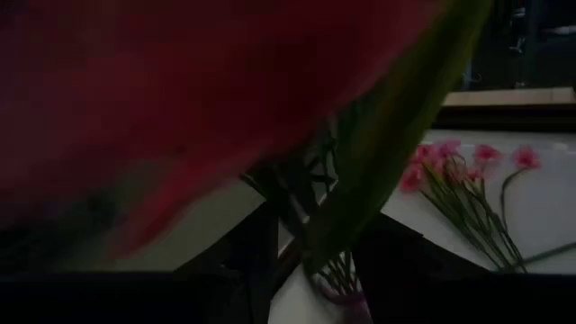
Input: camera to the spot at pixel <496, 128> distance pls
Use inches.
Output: 20 inches
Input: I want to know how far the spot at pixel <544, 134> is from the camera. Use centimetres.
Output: 46 centimetres
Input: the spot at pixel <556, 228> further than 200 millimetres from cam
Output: yep
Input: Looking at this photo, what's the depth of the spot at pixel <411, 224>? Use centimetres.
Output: 39 centimetres
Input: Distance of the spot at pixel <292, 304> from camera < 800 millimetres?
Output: yep
